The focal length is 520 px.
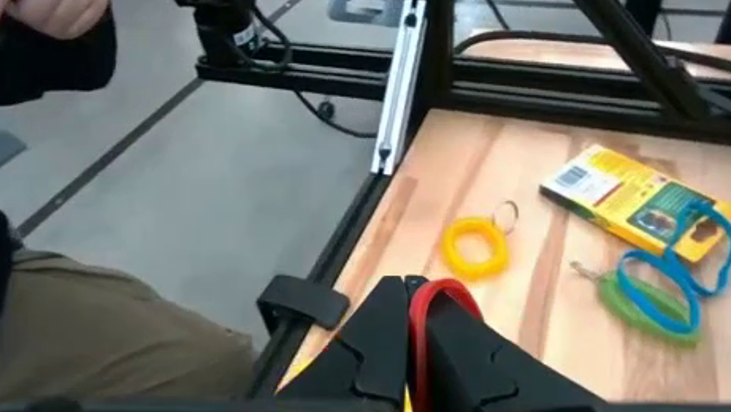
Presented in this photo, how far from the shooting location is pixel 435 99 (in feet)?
1.63

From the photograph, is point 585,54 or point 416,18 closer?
point 416,18

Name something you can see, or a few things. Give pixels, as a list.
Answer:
- thin red rubber band (419, 320)

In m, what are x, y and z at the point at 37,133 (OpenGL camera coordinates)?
(-1.397, 0.307, -2.146)

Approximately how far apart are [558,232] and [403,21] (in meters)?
0.22

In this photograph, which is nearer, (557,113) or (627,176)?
(627,176)

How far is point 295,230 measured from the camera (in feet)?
5.15

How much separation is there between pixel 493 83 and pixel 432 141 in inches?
3.92

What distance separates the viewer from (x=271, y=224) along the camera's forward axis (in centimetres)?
159.7

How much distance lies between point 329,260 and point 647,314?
0.677 feet

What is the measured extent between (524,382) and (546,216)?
1.131ft

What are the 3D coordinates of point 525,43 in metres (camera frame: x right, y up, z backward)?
(0.173, 0.176, -0.560)

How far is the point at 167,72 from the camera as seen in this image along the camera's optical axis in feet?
8.03

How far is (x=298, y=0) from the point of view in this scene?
2822 mm

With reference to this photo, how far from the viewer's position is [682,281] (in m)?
0.32

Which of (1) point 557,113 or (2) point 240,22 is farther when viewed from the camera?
(2) point 240,22

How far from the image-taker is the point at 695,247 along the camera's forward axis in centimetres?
33.7

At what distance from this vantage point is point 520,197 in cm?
40.4
